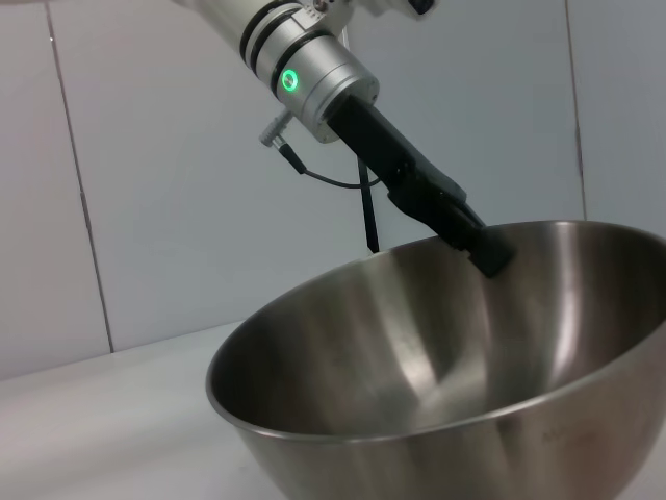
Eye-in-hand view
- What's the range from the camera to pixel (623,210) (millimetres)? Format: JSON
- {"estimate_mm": 609}
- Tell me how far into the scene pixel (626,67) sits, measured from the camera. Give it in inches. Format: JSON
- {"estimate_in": 22.6}
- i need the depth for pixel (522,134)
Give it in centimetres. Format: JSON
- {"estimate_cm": 69.8}
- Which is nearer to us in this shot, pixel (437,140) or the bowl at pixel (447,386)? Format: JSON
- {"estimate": "bowl at pixel (447,386)"}
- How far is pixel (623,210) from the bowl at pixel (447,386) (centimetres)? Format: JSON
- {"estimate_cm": 33.3}
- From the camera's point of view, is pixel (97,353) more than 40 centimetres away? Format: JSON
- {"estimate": true}
